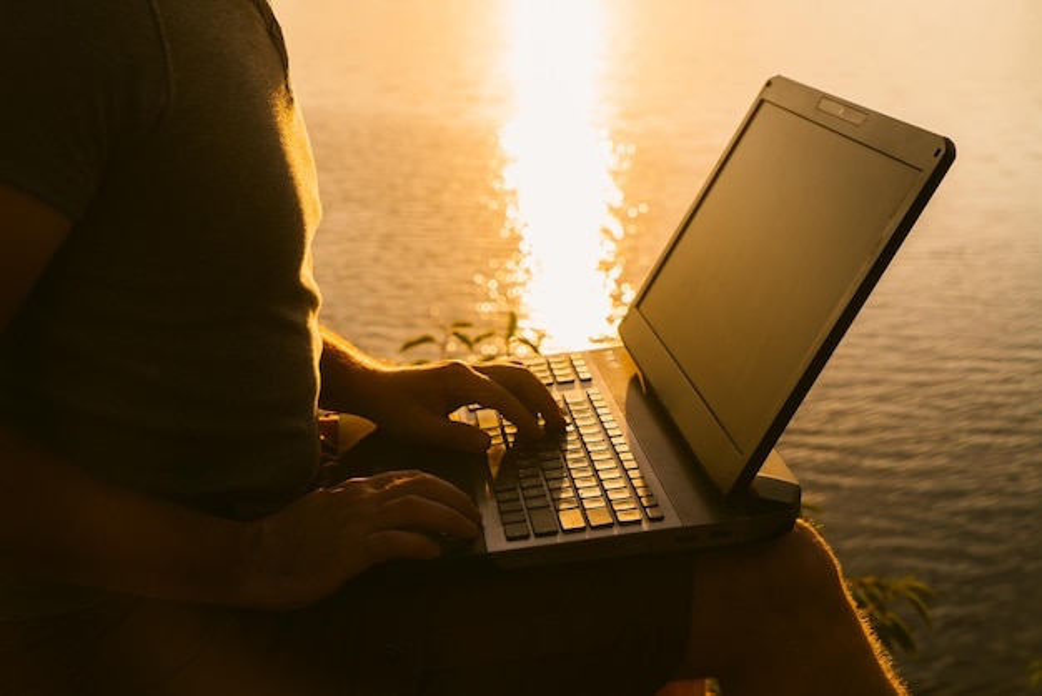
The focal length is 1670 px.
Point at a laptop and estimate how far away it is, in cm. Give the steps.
Location: (708, 347)
Edge pixels: (518, 566), (898, 122)
Span in pixels = sqrt((898 - 518)**2 + (566 - 122)**2) = 584 px
True span ~ 34.9 cm
Depth = focal length * true span / span in pixels = 1670 * 34.9 / 584 = 99.8 cm
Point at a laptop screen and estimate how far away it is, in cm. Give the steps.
Location: (764, 280)
Edge pixels: (688, 440), (861, 114)
Span in pixels = sqrt((861 - 688)**2 + (440 - 114)**2) = 369 px
True span ~ 22.3 cm
Depth = focal length * true span / span in pixels = 1670 * 22.3 / 369 = 100.9 cm
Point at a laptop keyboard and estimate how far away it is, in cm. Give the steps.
Location: (568, 463)
Edge pixels: (526, 358), (598, 528)
Span in pixels = sqrt((598 - 526)**2 + (528 - 358)**2) = 185 px
True span ~ 11.1 cm
Depth = focal length * true span / span in pixels = 1670 * 11.1 / 185 = 100.2 cm
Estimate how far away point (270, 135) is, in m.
0.933
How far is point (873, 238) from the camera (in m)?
0.923
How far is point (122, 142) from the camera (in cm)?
85.0
